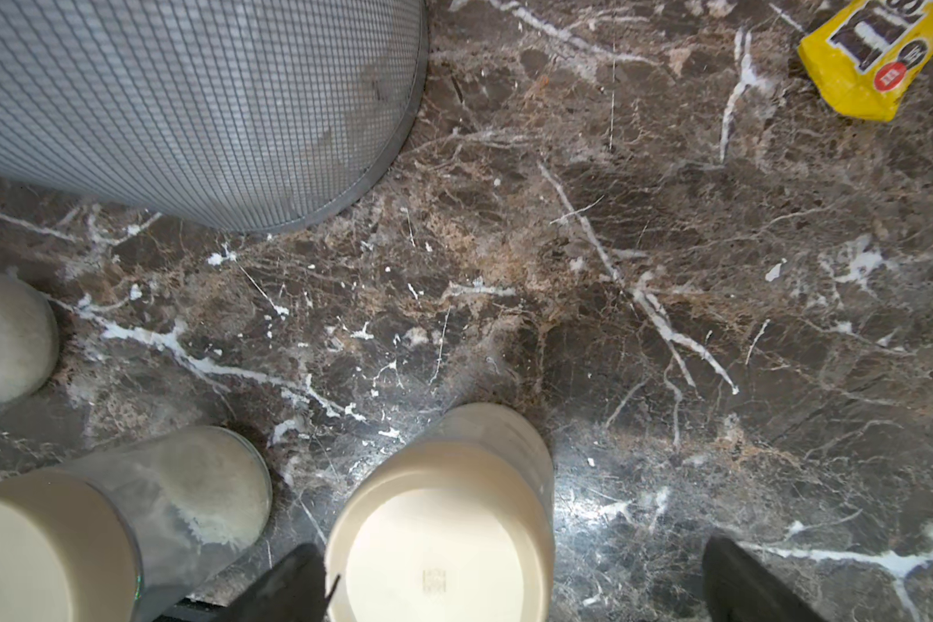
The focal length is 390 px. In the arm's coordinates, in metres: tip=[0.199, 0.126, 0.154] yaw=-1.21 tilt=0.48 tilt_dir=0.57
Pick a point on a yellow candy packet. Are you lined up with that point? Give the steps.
Yellow candy packet: pixel (869, 54)
Going straight down, the gripper lands at: (529, 498)
Error right in the picture ≈ 0.170 m
Error up in the picture ≈ 0.190 m
Picture right, in the arm's axes = (cos(yaw), sin(yaw)) = (cos(-1.21), sin(-1.21)) = (0.353, -0.936)
Picture up, in the arm's axes = (-sin(yaw), cos(yaw)) = (0.936, 0.353)
Move = error right × picture right + error up × picture up = 0.170 × (0.353, -0.936) + 0.190 × (0.936, 0.353) = (0.238, -0.092) m
New position = tip + move = (0.199, 0.126) + (0.238, -0.092) = (0.437, 0.034) m
Length of the move = √(0.238² + (-0.092)²) = 0.255 m
Lined up (within 0.02 m)? 0.255 ≥ 0.02, so no
